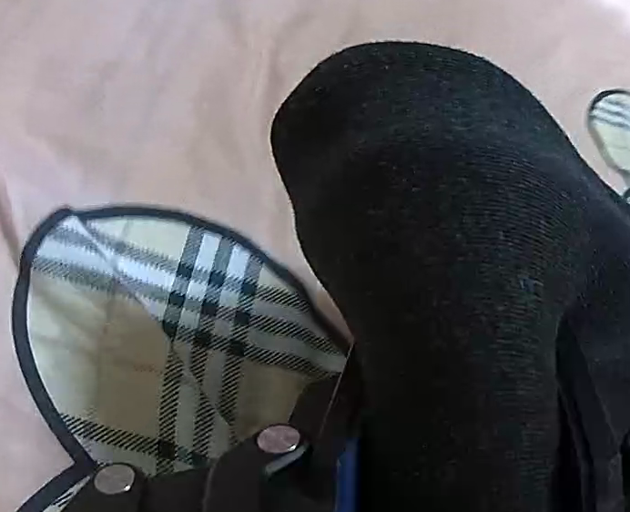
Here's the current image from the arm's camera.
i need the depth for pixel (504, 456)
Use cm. 8.2 cm
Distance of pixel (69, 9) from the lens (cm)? 23.9 cm
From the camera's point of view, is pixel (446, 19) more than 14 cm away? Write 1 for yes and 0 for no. 1
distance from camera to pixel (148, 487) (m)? 0.082 m
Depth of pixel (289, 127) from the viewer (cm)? 13.1 cm
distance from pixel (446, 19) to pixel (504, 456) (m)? 0.340 m
